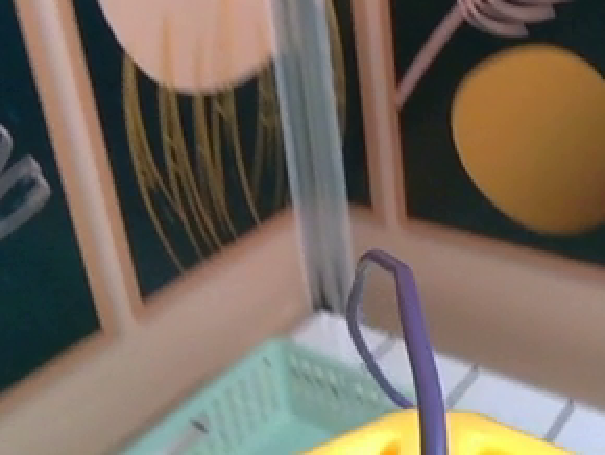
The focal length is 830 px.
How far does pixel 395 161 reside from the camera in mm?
842

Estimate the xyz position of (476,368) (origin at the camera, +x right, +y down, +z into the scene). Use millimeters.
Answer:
(173, 139, 818)

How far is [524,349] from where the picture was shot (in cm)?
83.3

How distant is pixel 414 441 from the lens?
87 millimetres

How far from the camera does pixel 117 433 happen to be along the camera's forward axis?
0.796 m

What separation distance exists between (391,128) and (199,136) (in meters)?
0.189

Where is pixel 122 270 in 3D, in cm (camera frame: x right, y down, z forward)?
(-15.4, 3.5, 75.4)

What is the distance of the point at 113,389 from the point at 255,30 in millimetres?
354

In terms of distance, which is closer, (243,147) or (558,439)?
(558,439)

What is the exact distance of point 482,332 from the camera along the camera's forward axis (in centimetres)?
86.6

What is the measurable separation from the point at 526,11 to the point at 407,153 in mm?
209

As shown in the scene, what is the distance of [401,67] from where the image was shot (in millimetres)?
781

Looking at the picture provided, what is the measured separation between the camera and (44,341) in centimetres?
71.1

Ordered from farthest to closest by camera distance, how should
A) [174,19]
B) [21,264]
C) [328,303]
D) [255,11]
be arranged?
[328,303], [255,11], [174,19], [21,264]

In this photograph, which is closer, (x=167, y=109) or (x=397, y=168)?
(x=167, y=109)

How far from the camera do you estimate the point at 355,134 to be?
0.860 m

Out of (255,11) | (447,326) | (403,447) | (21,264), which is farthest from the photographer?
(447,326)

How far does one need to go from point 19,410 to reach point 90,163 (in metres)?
0.203

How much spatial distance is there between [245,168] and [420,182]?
176mm

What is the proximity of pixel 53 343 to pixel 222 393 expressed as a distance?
14.3 cm

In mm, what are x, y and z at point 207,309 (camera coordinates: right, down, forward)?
(-90, 79, 845)

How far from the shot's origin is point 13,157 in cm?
64.7

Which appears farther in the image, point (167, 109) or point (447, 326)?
point (447, 326)
